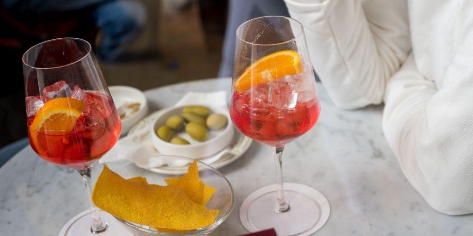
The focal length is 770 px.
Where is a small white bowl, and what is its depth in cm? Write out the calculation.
Pixel: (195, 145)
Opposite edges: (151, 137), (233, 136)
Apparent size = √((233 − 151)² + (137 − 136)²) = 82 px
Physical size ≈ 10.4 cm
Distance = focal length × physical size / apparent size = 770 × 10.4 / 82 = 97.7 cm
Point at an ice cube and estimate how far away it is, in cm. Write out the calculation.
Pixel: (301, 80)
Opposite edges: (286, 81), (314, 79)
Apparent size = √((314 − 286)² + (81 − 79)²) = 28 px
Physical size ≈ 3.0 cm
Distance = focal length × physical size / apparent size = 770 × 3.0 / 28 = 82.5 cm
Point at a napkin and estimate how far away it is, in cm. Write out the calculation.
Pixel: (143, 141)
Opposite edges: (100, 162), (227, 98)
Apparent size = √((227 − 100)² + (162 − 98)²) = 142 px
Physical size ≈ 18.6 cm
Distance = focal length × physical size / apparent size = 770 × 18.6 / 142 = 100.9 cm
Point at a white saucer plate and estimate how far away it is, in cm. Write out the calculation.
Pixel: (221, 162)
Opposite edges: (128, 133), (241, 154)
Apparent size = √((241 − 128)² + (154 − 133)²) = 115 px
Physical size ≈ 14.8 cm
Distance = focal length × physical size / apparent size = 770 × 14.8 / 115 = 99.1 cm
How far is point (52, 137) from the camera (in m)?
0.818
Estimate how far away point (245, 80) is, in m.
0.819
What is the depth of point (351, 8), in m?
0.988
